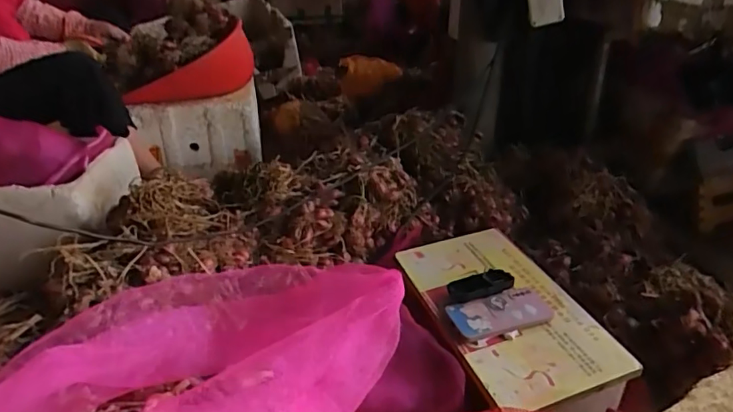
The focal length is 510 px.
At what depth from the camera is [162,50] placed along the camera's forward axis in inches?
56.66

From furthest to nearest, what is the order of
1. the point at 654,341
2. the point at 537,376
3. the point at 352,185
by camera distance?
the point at 352,185
the point at 654,341
the point at 537,376

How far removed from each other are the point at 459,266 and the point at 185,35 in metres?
1.09

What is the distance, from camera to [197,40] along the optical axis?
4.797 ft

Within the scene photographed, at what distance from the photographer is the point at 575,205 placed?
126.8 cm

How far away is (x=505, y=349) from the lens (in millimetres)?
786

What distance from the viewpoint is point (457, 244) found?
103.0cm

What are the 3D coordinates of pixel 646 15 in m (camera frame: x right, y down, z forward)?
(0.683, -0.464, 1.240)

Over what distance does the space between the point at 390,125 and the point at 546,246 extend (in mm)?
500

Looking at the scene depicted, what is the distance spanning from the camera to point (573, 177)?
124.8 centimetres

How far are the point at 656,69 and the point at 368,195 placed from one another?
933 mm

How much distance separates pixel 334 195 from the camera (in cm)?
107.9

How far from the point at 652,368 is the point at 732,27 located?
1024 millimetres

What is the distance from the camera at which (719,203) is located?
1.46m

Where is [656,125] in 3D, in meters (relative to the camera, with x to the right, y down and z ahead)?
(0.844, -0.234, 1.483)

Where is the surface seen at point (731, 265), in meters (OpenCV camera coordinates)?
(1.054, 0.172, 1.470)

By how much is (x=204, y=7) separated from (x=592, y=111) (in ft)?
3.76

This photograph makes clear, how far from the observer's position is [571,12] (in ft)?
4.09

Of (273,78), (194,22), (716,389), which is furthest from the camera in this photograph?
(273,78)

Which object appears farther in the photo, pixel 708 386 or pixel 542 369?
pixel 542 369

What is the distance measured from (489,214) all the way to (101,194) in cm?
88.4

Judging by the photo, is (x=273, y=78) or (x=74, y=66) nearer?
(x=74, y=66)

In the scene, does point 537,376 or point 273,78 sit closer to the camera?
point 537,376
